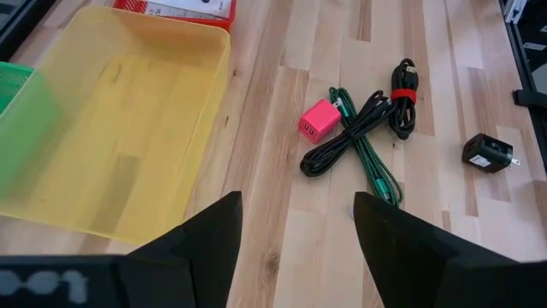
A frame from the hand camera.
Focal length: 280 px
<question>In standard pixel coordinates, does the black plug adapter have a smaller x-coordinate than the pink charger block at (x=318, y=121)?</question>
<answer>no</answer>
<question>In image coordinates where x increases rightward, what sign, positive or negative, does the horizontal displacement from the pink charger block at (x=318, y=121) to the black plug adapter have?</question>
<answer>positive</answer>
